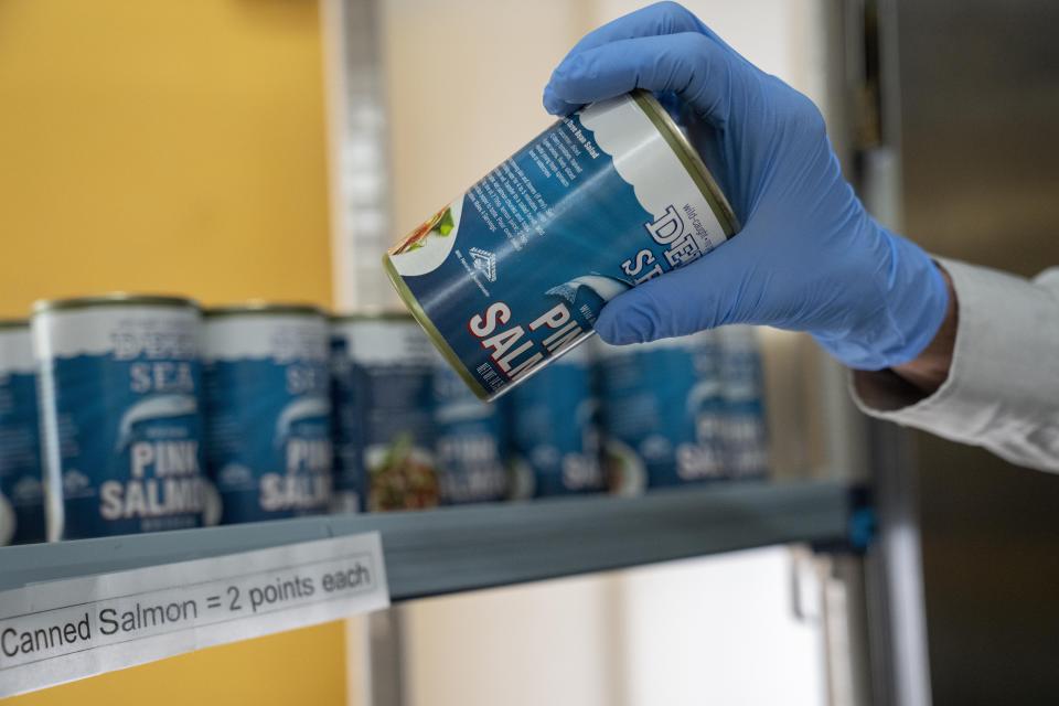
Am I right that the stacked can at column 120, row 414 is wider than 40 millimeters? Yes
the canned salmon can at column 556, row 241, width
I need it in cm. ~7.0 centimeters
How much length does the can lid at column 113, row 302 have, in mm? ~70 millimeters
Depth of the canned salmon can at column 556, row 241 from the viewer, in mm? ~621 millimeters
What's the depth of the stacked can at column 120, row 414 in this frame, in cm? ~66.6 centimeters
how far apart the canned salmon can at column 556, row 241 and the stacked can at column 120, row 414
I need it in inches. ~8.1 inches
